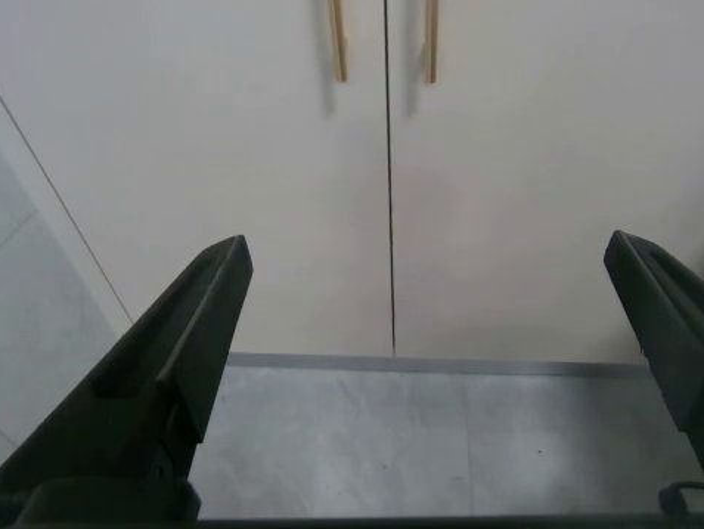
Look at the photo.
How far away from the viewer does the closed cabinet doors at (390, 175) sit (inches)? Roughly is fine. Return JSON. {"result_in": 21}
How far is the closed cabinet doors at (390, 175) from pixel (297, 359) (inches)? Roughly is fine. Return JSON. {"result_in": 17}
Pixel (83, 322): more than 20 inches from the lens or not? Return JSON. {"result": true}
Compare pixel (297, 359) with pixel (506, 240): which one is closer to the camera? Return JSON. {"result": "pixel (506, 240)"}
